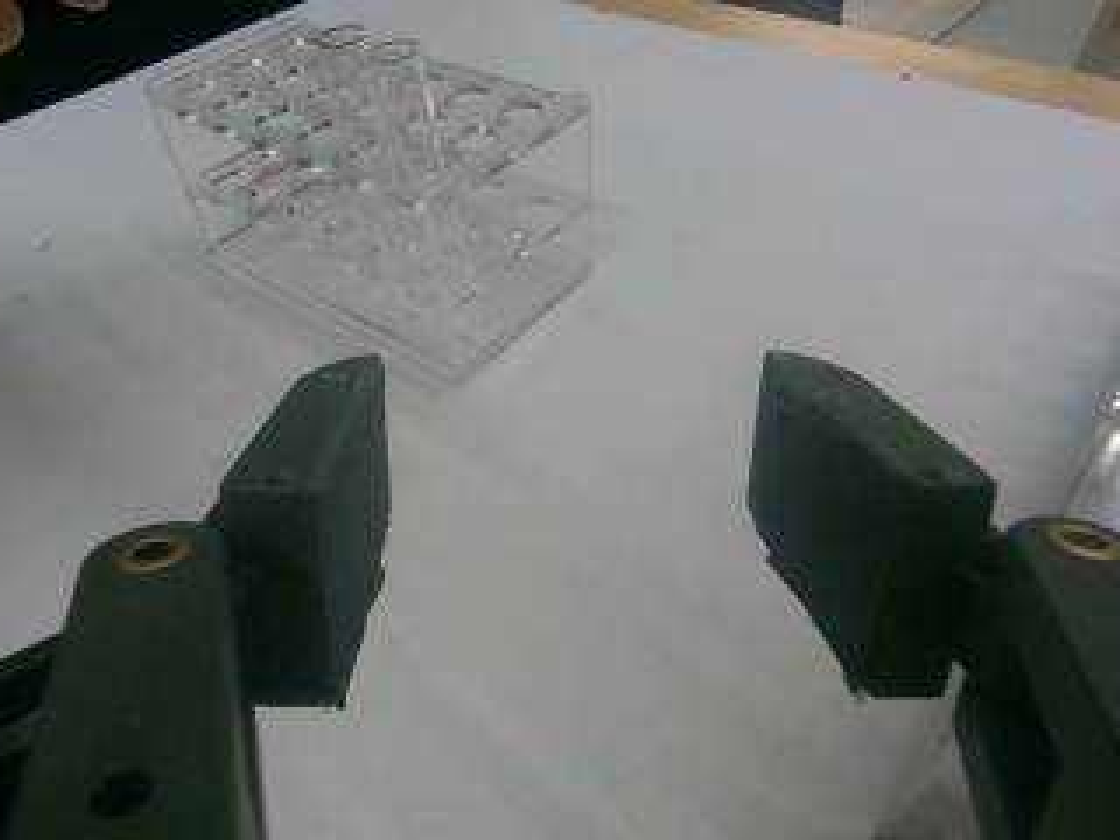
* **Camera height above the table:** 19 centimeters
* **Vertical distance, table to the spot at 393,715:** 0 centimeters
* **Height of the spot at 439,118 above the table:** 7 centimeters
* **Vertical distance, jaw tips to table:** 10 centimeters
